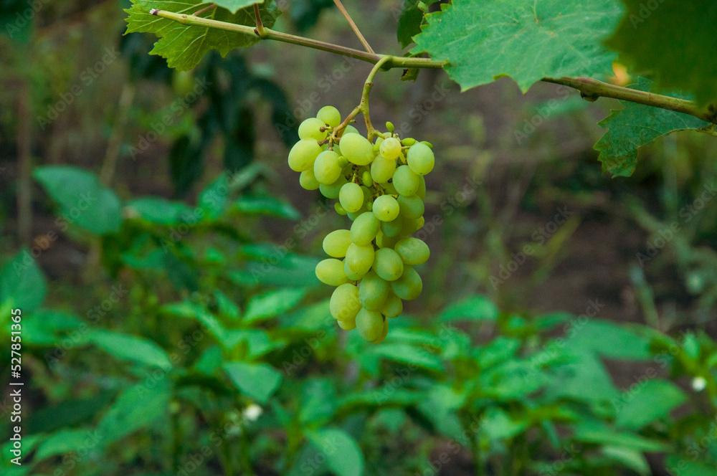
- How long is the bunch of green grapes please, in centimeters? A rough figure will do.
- approx. 17 cm
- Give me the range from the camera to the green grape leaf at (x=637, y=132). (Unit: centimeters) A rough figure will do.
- approx. 55 cm
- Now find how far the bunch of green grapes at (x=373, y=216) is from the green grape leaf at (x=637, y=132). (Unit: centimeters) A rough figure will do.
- approx. 20 cm
